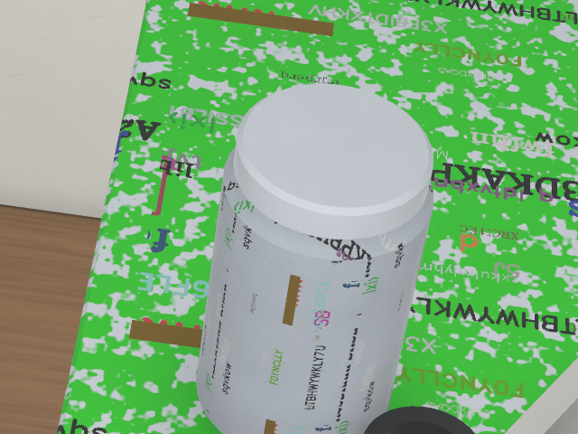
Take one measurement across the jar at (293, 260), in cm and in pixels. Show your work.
Actual span ~ 7.4 cm
Opposite edges: (213, 250), (416, 277)
Apparent span = sqrt((416 - 213)**2 + (277 - 250)**2) = 205 px
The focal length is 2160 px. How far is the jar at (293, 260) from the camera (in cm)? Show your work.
Distance from the camera = focal length * actual span / apparent span = 2160 * 7.4 / 205 = 78.0 cm
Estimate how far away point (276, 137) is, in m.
0.75
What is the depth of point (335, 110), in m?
0.77
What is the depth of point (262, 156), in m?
0.74
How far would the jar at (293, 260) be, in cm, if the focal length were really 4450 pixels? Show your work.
Distance from the camera = focal length * actual span / apparent span = 4450 * 7.4 / 205 = 160.6 cm
